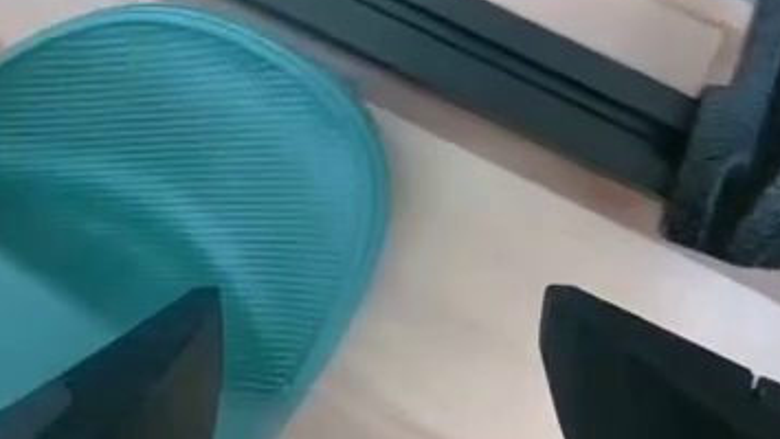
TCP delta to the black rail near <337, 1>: 0.006 m left, 0.041 m up, 0.061 m forward
